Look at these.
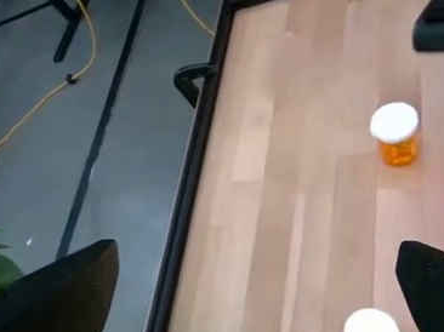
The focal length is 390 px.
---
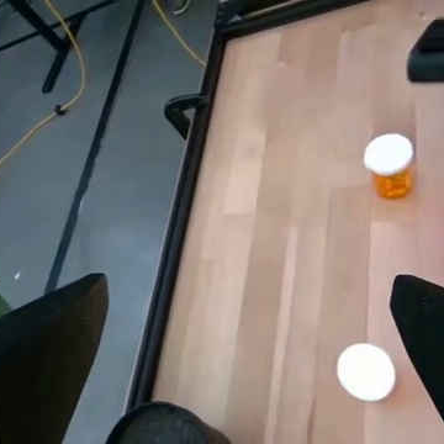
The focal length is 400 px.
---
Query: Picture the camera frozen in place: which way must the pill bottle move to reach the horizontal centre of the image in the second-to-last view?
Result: Left
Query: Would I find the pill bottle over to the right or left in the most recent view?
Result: Right
